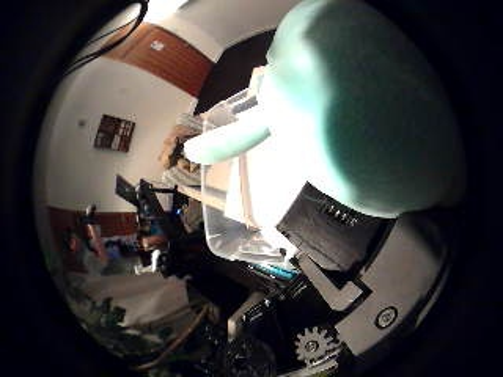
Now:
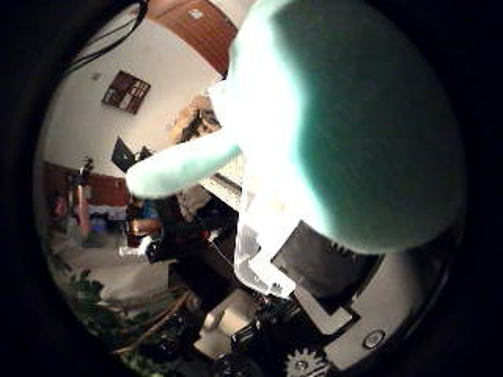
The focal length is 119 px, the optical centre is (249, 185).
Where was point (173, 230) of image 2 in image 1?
[177, 241]
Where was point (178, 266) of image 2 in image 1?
[194, 281]
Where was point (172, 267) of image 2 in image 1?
[189, 284]
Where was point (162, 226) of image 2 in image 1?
[168, 240]
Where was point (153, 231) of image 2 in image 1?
[160, 245]
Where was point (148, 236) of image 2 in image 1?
[157, 249]
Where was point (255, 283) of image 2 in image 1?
[223, 252]
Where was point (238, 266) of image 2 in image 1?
[209, 240]
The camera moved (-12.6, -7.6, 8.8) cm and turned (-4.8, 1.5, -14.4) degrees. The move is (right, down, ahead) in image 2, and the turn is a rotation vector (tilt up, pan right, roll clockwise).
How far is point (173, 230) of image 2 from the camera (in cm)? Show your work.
Same point in image 1: (177, 241)
Lens distortion: too large to triangulate
Depth ≈ 57.3 cm
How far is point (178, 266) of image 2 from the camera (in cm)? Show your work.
Same point in image 1: (194, 281)
Lens distortion: too large to triangulate
Depth ≈ 106.8 cm
